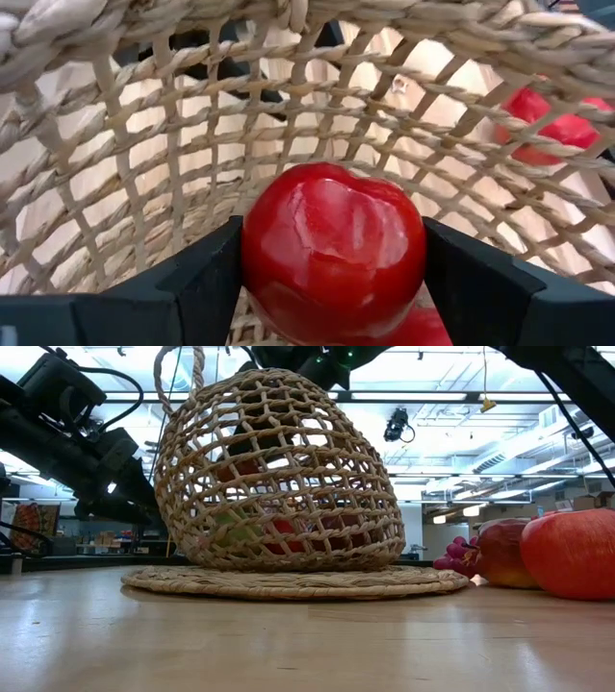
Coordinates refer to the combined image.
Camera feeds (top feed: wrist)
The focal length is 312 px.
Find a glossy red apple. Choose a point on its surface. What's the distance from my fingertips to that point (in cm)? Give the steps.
Where the fingertips would meet: at (335, 228), depth ≈ 10.9 cm
Glossy red apple: at (331, 252), depth ≈ 8.2 cm
Forward = object depth − fingertip depth = 8.2 − 10.9 = -2.7 cm
Right of the fingertips ≈ -0.4 cm
Down from the fingertips ≈ 0.2 cm
Distance = √(forward² + right² + down²) = √((-2.7)² + (-0.4)² + 0.2²) = 2.7 cm
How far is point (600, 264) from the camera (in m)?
0.146
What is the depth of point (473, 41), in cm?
11.7
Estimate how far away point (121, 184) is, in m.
0.170
